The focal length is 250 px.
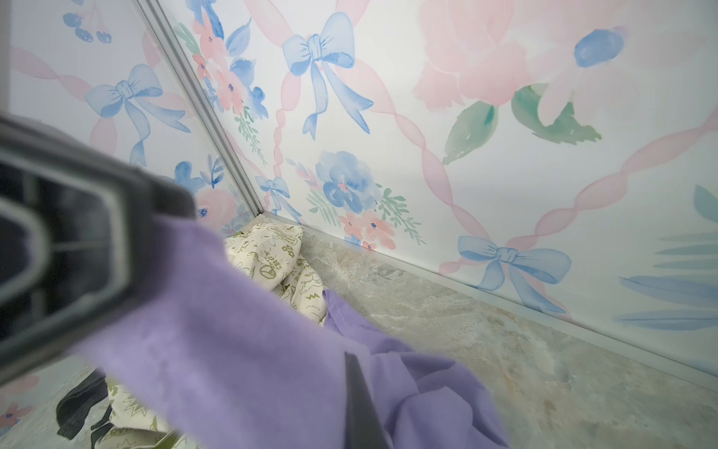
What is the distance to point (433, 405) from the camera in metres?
0.27

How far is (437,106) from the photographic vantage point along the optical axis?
321mm

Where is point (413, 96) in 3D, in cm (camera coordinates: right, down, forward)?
(9.7, -15.9, 33.2)

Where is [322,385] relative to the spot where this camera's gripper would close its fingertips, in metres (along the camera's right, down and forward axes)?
(-0.004, -0.006, -0.020)

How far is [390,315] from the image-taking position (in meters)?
0.44

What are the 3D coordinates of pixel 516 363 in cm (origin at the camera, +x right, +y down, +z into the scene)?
(24.4, 17.9, 34.5)

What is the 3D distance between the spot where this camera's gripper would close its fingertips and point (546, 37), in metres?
0.32

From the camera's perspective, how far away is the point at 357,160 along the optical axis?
459 mm

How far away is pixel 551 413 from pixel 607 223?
21.9 centimetres

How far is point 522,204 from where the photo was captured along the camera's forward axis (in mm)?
328

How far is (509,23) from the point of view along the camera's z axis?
240mm

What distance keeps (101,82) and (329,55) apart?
483 millimetres

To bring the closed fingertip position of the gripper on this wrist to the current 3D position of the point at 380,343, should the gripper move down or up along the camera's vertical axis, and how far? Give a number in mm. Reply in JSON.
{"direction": "down", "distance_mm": 118}

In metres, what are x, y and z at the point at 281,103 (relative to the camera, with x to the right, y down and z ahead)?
(-0.114, -0.220, 0.490)

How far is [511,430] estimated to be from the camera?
298 millimetres

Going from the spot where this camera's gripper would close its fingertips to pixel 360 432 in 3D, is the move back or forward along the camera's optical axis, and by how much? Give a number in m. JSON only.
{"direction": "back", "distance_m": 0.035}

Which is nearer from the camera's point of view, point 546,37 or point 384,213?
point 546,37

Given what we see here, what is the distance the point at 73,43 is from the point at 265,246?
0.50 metres

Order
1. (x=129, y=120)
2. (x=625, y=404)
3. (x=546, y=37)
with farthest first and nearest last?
(x=129, y=120) → (x=625, y=404) → (x=546, y=37)

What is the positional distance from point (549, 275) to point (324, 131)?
0.42 metres

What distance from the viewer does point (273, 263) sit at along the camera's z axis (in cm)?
45.9

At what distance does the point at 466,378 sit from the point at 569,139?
0.905 feet

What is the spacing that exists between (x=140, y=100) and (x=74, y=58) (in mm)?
109

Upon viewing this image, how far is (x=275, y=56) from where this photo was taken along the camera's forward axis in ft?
1.42

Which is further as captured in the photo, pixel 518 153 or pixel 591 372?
pixel 591 372

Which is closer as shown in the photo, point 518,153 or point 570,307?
point 518,153

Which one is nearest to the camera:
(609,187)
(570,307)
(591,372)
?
(609,187)
